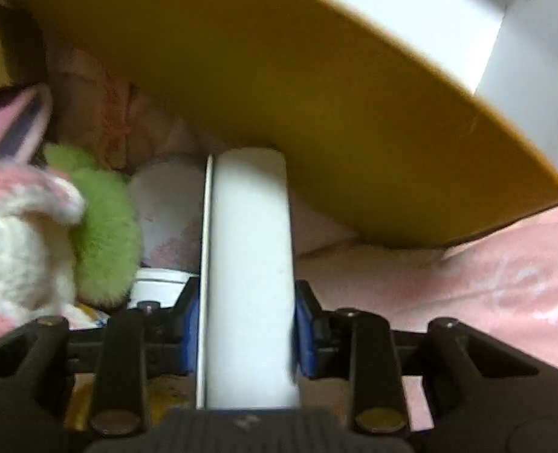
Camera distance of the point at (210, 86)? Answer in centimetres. 17.2 centimetres
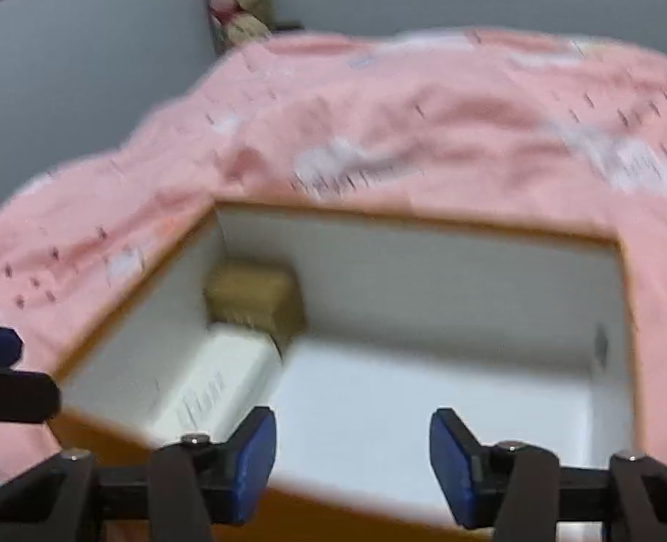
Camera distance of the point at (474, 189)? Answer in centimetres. 60.3 centimetres
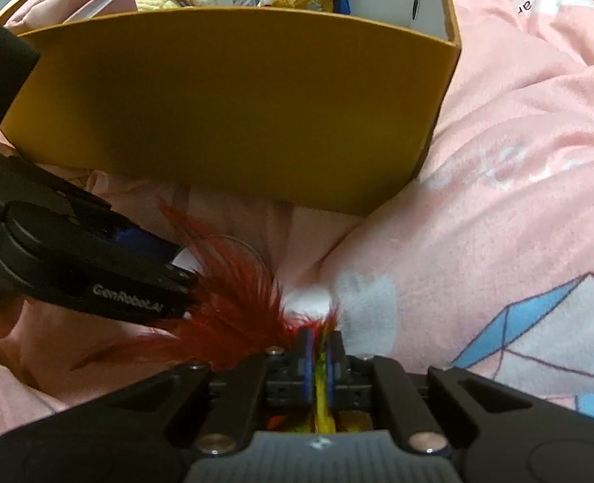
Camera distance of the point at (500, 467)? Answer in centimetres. 4.3 centimetres
